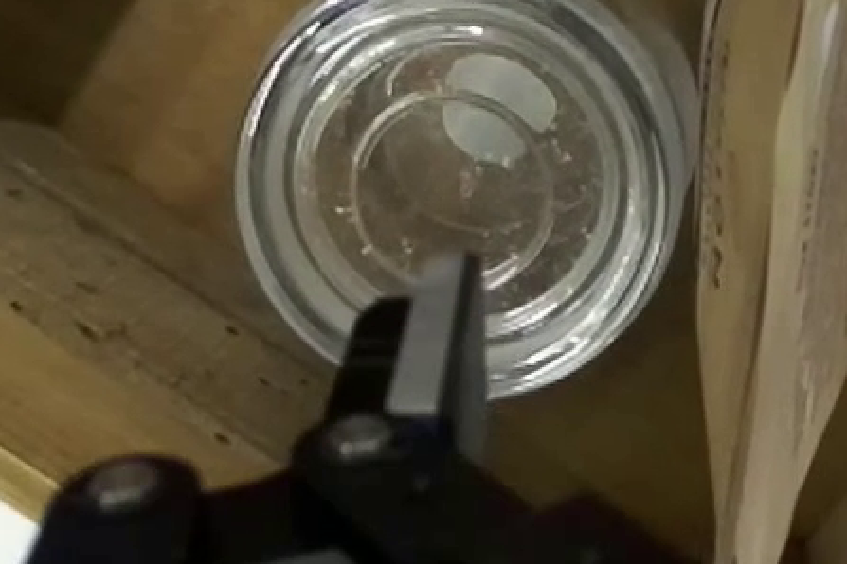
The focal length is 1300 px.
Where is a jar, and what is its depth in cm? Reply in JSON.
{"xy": [472, 110], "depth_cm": 26.4}
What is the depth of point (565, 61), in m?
0.264
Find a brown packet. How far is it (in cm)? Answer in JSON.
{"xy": [817, 19], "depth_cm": 17.4}
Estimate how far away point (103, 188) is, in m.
0.362
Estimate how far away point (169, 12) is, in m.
0.365
